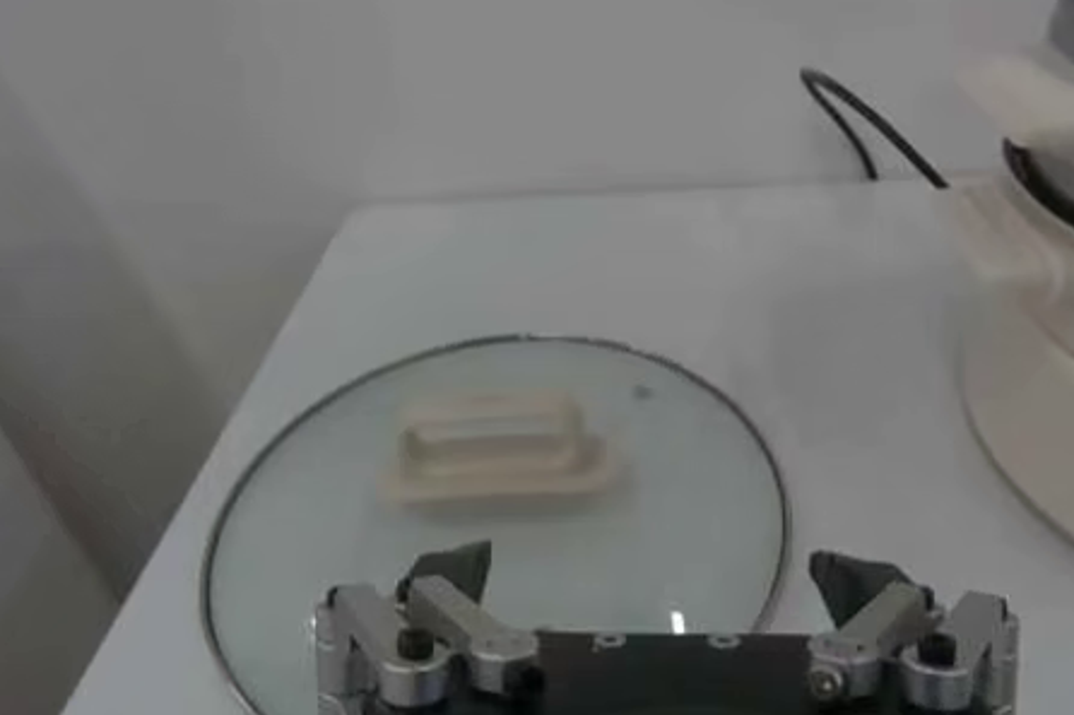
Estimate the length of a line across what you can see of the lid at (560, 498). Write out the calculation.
Actual span: about 28.4 cm
Edge pixels: (204, 608), (758, 438)
Apparent span = sqrt((758 - 204)^2 + (608 - 438)^2) = 579 px
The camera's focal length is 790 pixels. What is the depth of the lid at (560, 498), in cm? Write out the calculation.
Distance = focal length * actual span / apparent span = 790 * 28.4 / 579 = 38.7 cm
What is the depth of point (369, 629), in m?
0.160
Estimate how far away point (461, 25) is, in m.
0.603
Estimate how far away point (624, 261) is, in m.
0.594
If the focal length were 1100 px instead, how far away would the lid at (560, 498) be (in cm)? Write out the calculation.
Distance = focal length * actual span / apparent span = 1100 * 28.4 / 579 = 54.0 cm
